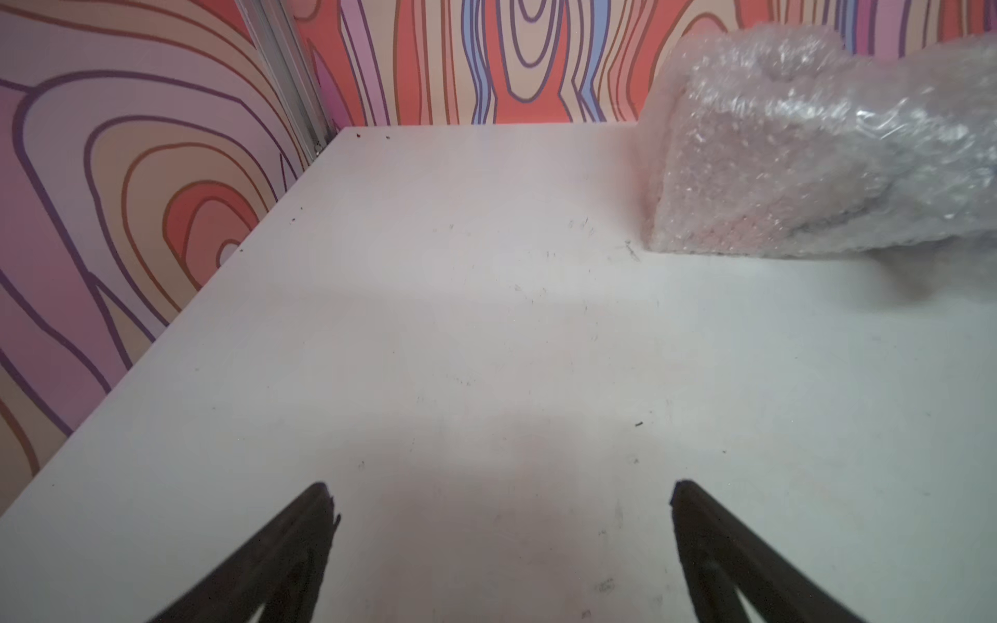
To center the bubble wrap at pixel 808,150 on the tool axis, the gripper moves 14.8 centimeters to the right and 7.5 centimeters up.
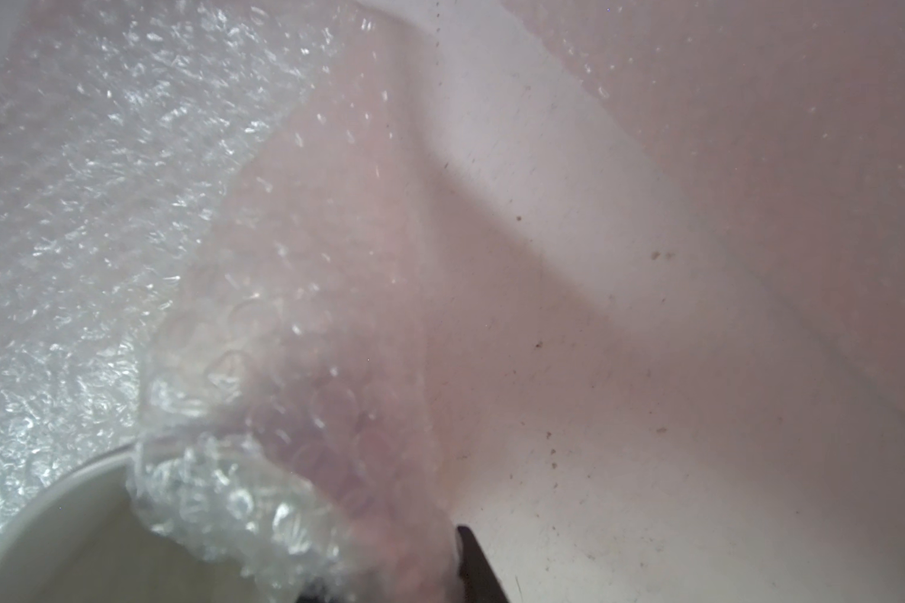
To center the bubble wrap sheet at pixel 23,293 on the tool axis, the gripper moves 15.2 centimeters to the left and 2.8 centimeters up.
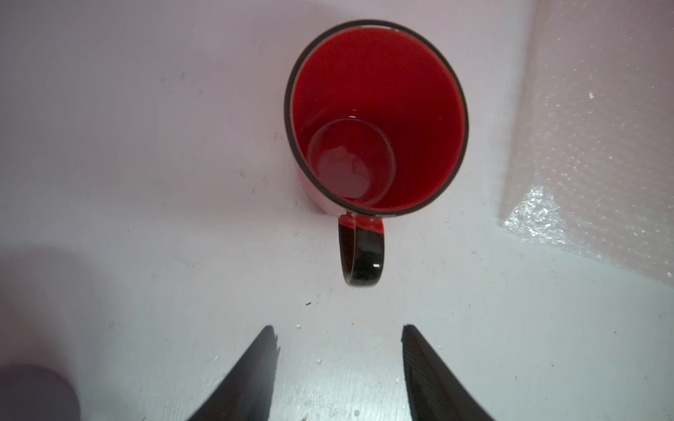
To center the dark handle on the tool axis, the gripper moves 1.1 centimeters to the right and 2.8 centimeters up.
